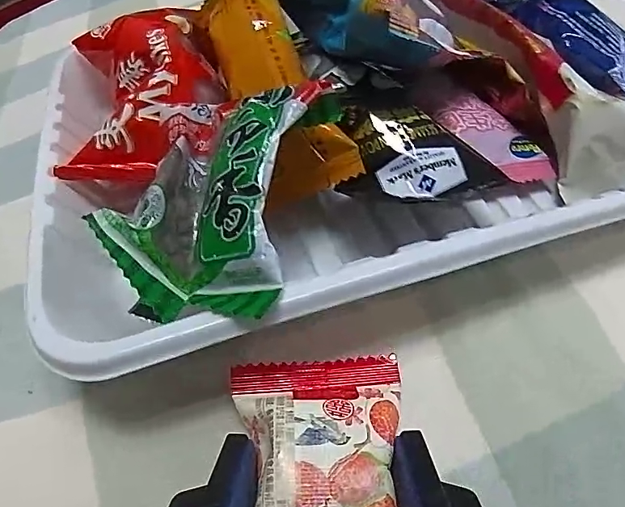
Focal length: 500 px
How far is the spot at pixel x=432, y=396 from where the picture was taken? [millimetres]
131

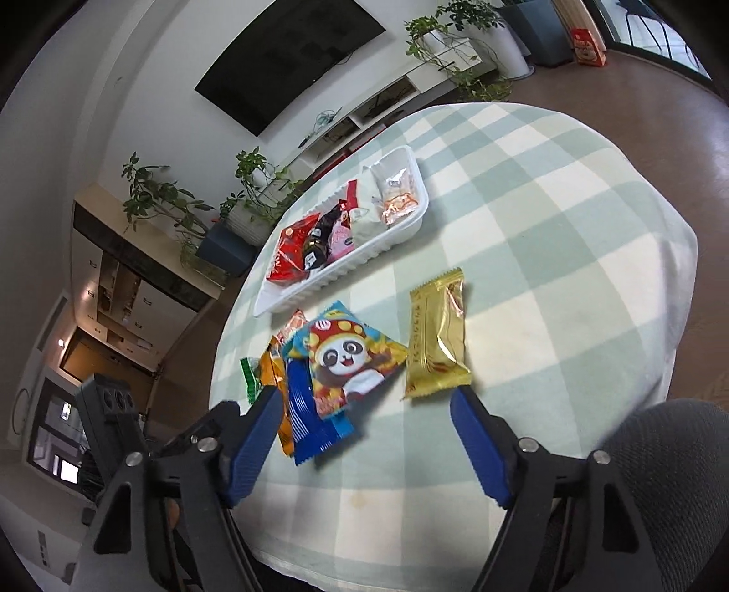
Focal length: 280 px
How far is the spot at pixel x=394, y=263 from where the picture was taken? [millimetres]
268

